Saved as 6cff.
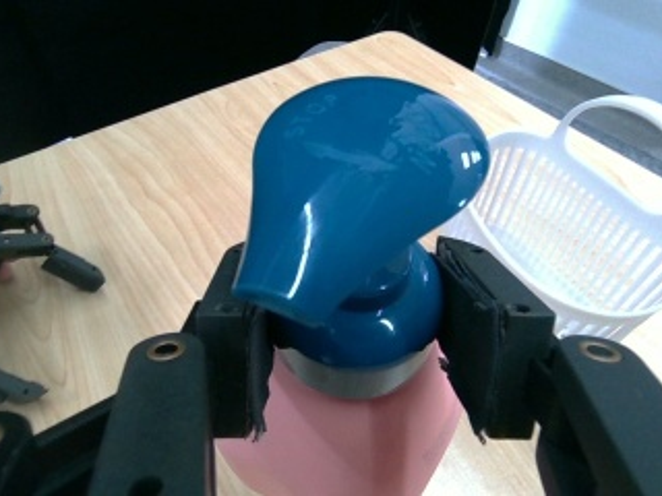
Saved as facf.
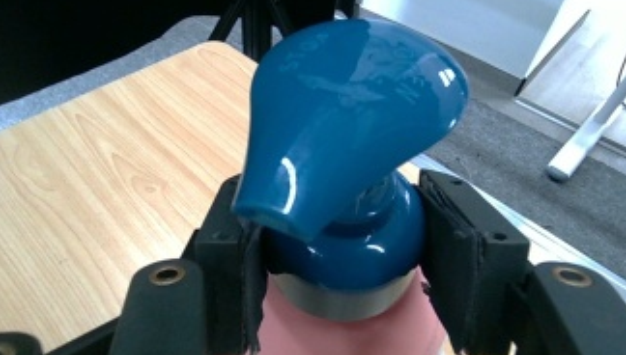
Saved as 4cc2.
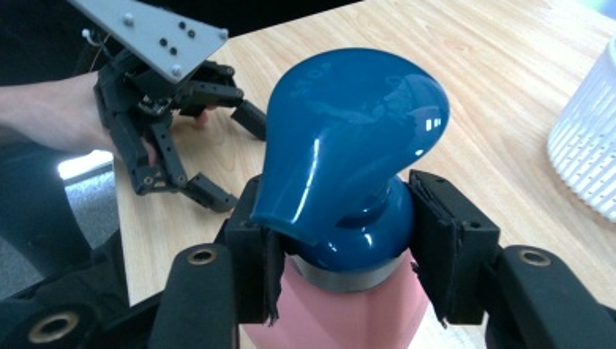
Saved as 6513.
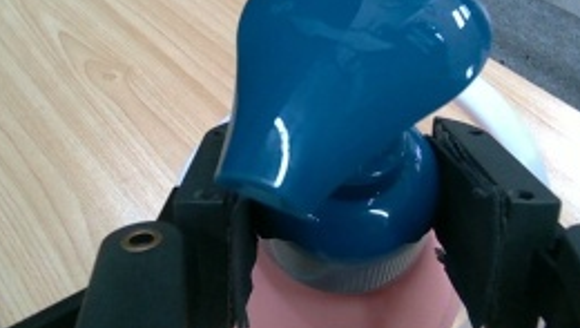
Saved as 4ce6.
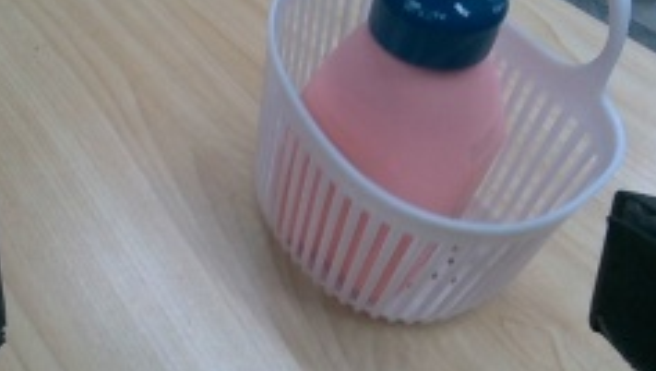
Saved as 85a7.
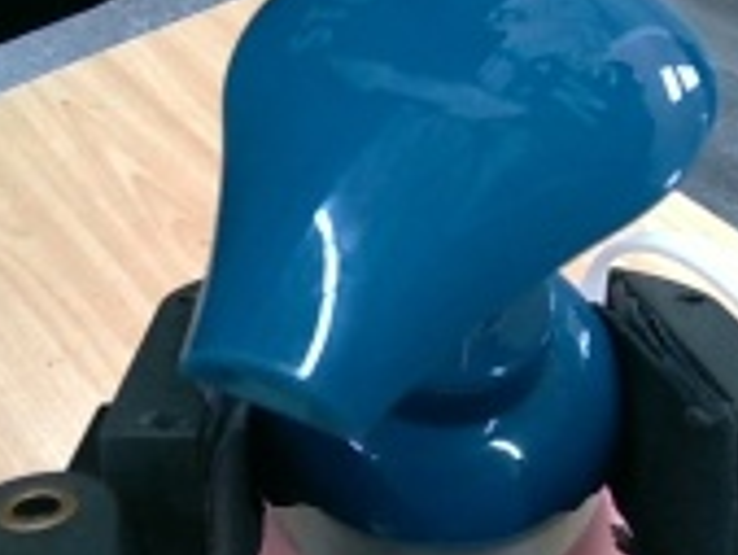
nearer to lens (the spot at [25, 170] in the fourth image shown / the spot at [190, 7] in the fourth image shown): The spot at [25, 170] in the fourth image shown
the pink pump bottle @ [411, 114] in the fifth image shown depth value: 0.185 m
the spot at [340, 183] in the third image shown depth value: 0.060 m
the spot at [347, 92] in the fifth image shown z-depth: 0.192 m
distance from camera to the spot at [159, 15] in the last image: 1.648 m
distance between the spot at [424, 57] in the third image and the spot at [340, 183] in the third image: 0.387 m
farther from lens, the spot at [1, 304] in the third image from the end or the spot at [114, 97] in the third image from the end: The spot at [114, 97] in the third image from the end
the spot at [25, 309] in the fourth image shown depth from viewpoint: 0.237 m
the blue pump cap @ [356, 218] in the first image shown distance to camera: 0.060 m
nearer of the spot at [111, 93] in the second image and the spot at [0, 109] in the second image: The spot at [111, 93] in the second image
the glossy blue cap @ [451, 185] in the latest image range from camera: 0.060 m
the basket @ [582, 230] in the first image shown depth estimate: 0.293 m
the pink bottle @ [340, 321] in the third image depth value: 0.088 m
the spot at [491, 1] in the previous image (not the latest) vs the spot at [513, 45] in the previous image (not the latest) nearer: The spot at [491, 1] in the previous image (not the latest)
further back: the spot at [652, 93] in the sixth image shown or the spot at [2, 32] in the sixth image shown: The spot at [2, 32] in the sixth image shown
